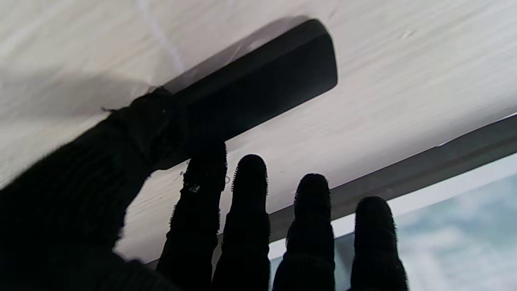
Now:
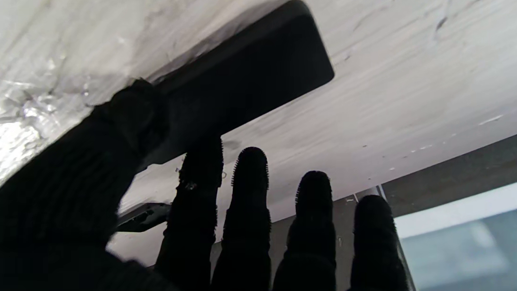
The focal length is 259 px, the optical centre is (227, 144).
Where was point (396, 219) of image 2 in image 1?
hidden
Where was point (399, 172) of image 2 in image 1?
hidden
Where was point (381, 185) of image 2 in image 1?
hidden
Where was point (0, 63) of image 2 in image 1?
out of view
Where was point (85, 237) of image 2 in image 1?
on the gripper
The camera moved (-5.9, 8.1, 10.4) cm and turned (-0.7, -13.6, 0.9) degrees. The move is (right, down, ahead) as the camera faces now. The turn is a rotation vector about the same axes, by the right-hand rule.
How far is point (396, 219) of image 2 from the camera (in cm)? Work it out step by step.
In image 1: hidden, so can't triangulate
Estimated depth ≈ 35.4 cm
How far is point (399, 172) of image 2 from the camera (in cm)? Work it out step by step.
In image 1: hidden, so can't triangulate
Estimated depth ≈ 31.6 cm
